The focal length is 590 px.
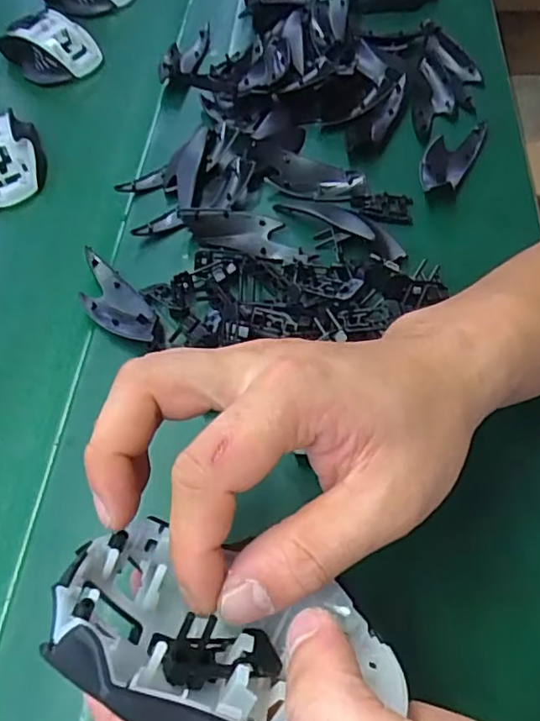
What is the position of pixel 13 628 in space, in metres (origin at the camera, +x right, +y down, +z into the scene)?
(-0.129, 0.135, 0.294)

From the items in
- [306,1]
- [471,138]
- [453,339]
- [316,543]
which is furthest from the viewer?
[306,1]

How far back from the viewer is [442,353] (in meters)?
0.239

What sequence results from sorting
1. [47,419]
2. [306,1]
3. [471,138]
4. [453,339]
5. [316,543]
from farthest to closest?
[306,1] > [471,138] > [47,419] > [453,339] > [316,543]

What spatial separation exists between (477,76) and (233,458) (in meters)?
0.451

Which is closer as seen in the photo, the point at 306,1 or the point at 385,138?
the point at 385,138

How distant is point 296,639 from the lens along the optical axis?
18.3 cm

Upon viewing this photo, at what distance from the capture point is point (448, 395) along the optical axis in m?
0.227

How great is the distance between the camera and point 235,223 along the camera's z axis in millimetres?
420

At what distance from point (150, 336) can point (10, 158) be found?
0.218 meters

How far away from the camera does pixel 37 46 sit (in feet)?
1.716

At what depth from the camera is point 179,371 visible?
208mm

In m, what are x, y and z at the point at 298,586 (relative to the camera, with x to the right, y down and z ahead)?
(0.009, 0.075, 0.196)

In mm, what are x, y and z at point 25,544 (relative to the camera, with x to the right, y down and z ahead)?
(-134, 101, 320)

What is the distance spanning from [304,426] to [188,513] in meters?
0.047

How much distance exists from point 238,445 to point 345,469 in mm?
45

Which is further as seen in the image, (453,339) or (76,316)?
(76,316)

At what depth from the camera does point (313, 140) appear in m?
0.474

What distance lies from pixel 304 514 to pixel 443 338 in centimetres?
10.1

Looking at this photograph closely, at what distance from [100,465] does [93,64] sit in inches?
18.76

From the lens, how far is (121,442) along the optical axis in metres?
0.201

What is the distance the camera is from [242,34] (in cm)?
54.0
